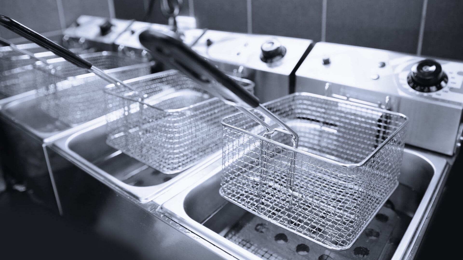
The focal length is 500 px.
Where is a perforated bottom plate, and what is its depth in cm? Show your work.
Pixel: (307, 249)
Endpoints: (226, 238), (398, 239)
Size in pixels = √((398 − 226)² + (239 − 238)²) = 172 px
Physical size ≈ 26.6 cm
Depth = focal length × physical size / size in pixels = 500 × 26.6 / 172 = 77.3 cm
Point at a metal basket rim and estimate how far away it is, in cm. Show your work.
Pixel: (316, 156)
Endpoints: (221, 124), (398, 132)
Size in pixels = √((398 − 221)² + (132 − 124)²) = 177 px
Physical size ≈ 22.4 cm
Depth = focal length × physical size / size in pixels = 500 × 22.4 / 177 = 63.3 cm
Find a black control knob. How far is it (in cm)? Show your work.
Pixel: (427, 76)
Endpoints: (407, 76), (447, 77)
Size in pixels = √((447 − 407)² + (77 − 76)²) = 40 px
Physical size ≈ 6.7 cm
Depth = focal length × physical size / size in pixels = 500 × 6.7 / 40 = 83.8 cm
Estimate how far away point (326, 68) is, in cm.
93.1
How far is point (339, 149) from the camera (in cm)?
87.7
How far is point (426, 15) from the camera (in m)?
0.968
